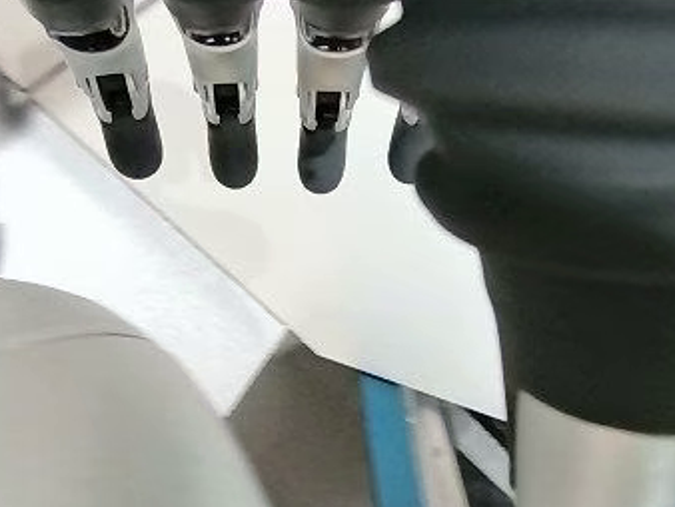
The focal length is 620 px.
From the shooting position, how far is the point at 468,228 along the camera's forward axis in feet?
0.216

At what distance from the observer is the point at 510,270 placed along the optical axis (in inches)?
2.65

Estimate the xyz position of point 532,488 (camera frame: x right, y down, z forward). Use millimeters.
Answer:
(25, 30, 81)

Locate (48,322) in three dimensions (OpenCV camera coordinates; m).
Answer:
(-0.087, 0.021, 0.180)

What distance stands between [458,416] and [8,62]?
578 mm

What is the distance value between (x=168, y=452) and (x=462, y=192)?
10.6 centimetres

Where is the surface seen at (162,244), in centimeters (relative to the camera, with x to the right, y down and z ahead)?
(-21.0, -1.1, 73.7)

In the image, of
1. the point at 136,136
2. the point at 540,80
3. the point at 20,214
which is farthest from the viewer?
the point at 20,214

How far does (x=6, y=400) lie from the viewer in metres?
0.148

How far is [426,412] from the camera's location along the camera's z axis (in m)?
0.679

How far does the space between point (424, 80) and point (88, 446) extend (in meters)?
0.117

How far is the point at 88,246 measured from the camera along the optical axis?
2.216 ft

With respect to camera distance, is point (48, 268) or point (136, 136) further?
point (48, 268)

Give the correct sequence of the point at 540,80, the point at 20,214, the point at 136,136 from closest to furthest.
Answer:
the point at 540,80 → the point at 136,136 → the point at 20,214

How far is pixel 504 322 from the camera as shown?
7.3 centimetres

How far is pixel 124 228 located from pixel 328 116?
0.586m

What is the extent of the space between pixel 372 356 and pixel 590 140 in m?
0.624

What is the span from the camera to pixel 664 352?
64mm

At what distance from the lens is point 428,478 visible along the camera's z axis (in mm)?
618

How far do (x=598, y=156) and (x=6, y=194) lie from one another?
669 mm

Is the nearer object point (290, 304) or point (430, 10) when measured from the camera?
point (430, 10)

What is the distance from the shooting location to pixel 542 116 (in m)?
0.055
